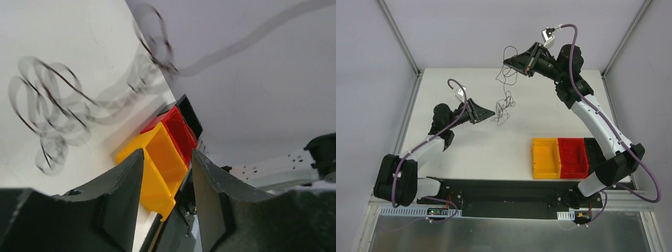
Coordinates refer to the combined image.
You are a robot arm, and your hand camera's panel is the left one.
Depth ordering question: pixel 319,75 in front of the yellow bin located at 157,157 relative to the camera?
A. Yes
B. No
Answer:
B
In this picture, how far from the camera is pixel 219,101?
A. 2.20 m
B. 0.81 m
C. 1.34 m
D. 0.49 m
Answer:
B
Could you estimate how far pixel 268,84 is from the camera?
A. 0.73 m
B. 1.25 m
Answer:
A
